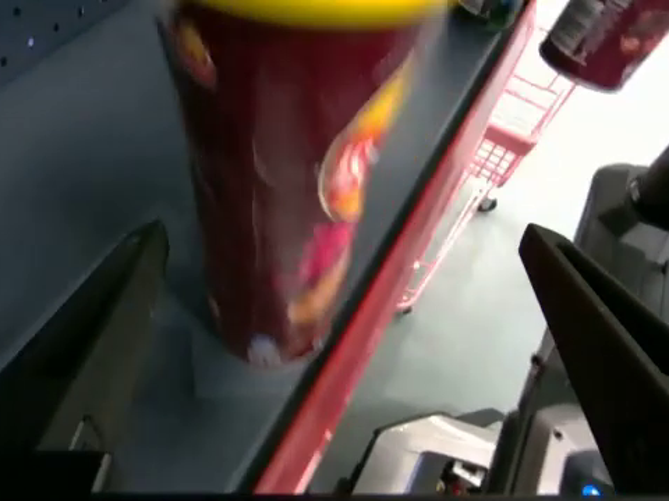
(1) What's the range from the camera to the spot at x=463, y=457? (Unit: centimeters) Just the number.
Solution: 90.6
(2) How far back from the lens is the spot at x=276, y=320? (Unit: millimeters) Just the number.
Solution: 187
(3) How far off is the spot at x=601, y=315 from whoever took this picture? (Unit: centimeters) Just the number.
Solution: 9.6
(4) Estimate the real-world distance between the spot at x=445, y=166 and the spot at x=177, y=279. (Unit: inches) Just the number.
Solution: 8.1
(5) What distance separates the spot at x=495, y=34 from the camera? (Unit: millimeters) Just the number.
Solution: 442
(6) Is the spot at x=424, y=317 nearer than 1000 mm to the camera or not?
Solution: no
